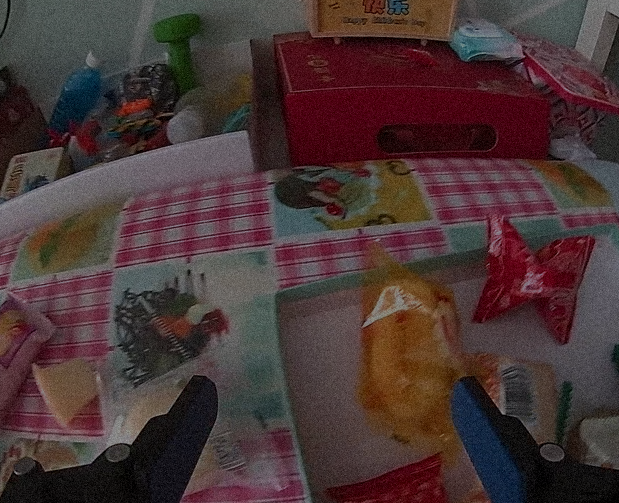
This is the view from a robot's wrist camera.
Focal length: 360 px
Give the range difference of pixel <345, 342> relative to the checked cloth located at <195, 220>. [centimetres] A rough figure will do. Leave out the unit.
-6

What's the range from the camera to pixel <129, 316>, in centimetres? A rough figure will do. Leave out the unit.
23

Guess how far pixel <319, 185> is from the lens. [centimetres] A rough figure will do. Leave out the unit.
28

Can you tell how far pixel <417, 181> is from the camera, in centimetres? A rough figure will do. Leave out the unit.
28

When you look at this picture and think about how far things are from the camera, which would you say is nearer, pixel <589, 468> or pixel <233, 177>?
pixel <589, 468>

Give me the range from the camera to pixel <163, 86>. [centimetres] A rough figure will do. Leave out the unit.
46

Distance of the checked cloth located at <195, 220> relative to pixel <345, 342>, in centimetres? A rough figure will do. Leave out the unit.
15

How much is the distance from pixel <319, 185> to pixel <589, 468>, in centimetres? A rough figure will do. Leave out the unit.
26

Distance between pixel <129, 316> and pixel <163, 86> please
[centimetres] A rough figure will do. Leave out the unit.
38

